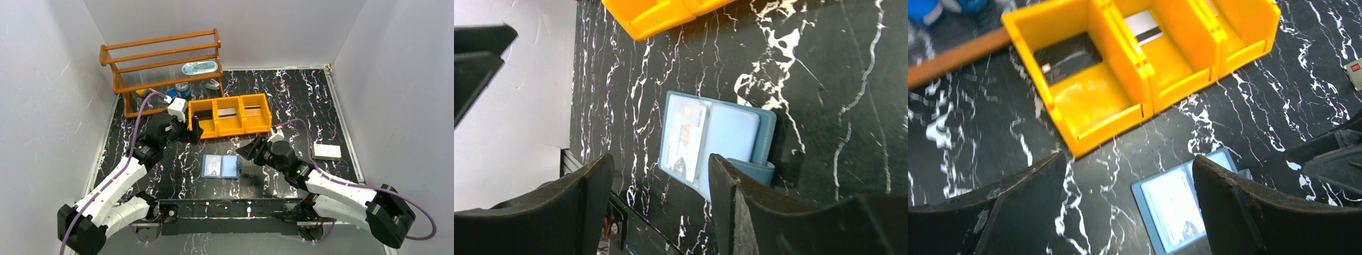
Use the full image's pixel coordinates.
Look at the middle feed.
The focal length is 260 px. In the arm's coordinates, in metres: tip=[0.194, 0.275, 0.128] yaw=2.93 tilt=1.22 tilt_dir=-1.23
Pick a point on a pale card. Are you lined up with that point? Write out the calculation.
Pale card: pixel (685, 138)
Where the gripper would land if it went straight down: (765, 153)
Error right in the image ≈ -0.104 m
Error up in the image ≈ 0.016 m
Image right, in the arm's axes = (cos(yaw), sin(yaw)) = (cos(2.93), sin(2.93)) = (-0.978, 0.210)
Image up, in the arm's axes = (-sin(yaw), cos(yaw)) = (-0.210, -0.978)
Move = error right · image right + error up · image up = -0.104 · (-0.978, 0.210) + 0.016 · (-0.210, -0.978) = (0.098, -0.037) m
Target = tip + move = (0.194, 0.275) + (0.098, -0.037) = (0.292, 0.238) m
Length of the move = √(0.098² + (-0.037)²) = 0.105 m
Lined up (within 0.02 m)? 0.105 ≥ 0.02, so no
